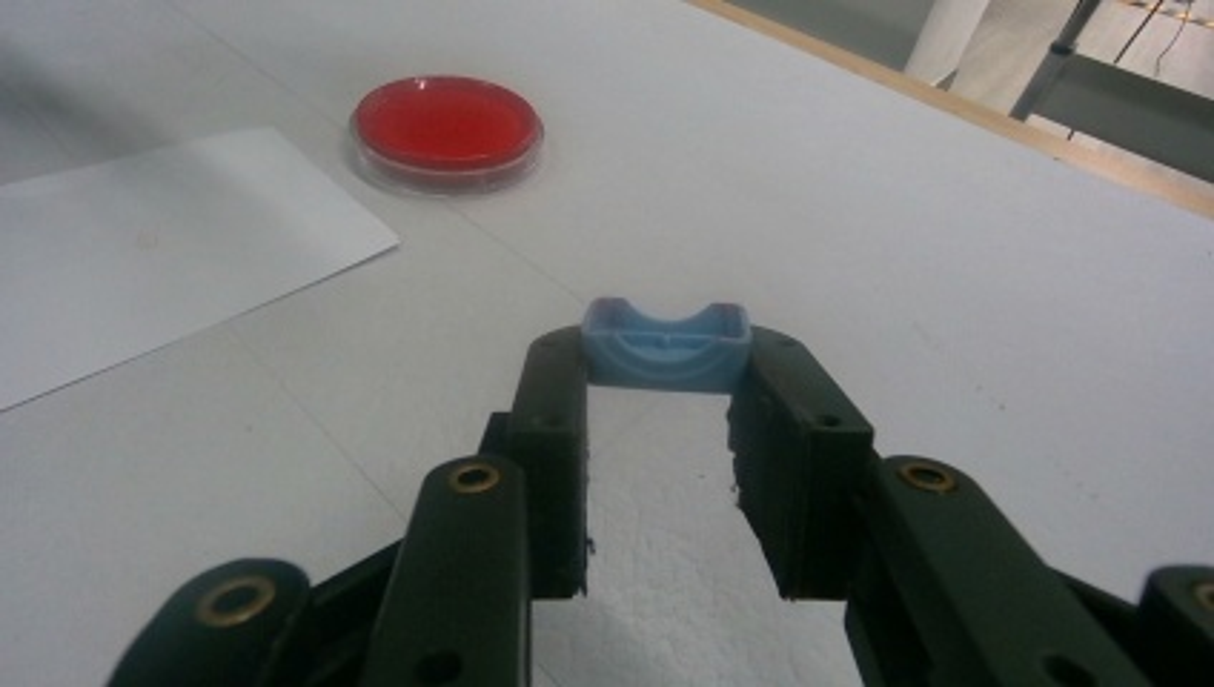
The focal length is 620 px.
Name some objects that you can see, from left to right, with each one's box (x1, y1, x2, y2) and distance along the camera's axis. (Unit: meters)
- white paper sheet: [0, 129, 398, 409], 0.197 m
- red petri dish: [352, 74, 544, 192], 0.256 m
- gray chair: [1011, 0, 1214, 180], 1.347 m

